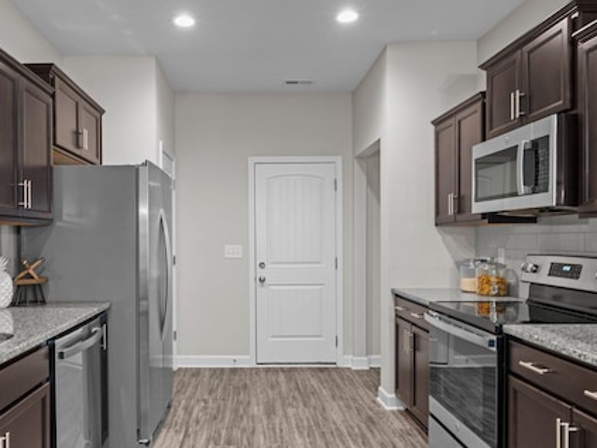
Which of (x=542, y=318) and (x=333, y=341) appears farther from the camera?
(x=333, y=341)

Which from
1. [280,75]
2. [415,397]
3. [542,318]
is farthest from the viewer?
[280,75]

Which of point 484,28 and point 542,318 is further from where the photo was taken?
point 484,28

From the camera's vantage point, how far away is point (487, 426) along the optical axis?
2458 millimetres

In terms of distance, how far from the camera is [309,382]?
4814 millimetres

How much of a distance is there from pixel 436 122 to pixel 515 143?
4.11ft

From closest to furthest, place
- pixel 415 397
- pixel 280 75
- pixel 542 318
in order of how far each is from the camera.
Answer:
pixel 542 318 < pixel 415 397 < pixel 280 75

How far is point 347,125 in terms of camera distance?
5.54 m

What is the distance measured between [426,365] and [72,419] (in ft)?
7.03

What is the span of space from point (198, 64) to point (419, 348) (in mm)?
2889

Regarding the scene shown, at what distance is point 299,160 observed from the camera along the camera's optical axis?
5448mm

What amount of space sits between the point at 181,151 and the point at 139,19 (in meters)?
1.89

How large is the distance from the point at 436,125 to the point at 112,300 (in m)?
2.66

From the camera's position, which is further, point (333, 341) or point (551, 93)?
point (333, 341)

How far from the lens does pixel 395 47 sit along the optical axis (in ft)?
13.8

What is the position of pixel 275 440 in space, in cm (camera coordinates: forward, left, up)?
(337, 15, -141)

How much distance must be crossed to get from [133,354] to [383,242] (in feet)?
6.90

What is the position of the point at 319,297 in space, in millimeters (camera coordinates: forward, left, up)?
(5429, -208, -759)

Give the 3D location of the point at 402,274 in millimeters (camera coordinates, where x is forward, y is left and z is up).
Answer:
(4110, -787, -392)

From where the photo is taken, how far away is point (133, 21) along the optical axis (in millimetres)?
3581

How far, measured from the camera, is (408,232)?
413 centimetres

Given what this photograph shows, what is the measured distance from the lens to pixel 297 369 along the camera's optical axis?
5.26 m

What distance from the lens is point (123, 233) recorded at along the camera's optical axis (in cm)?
300
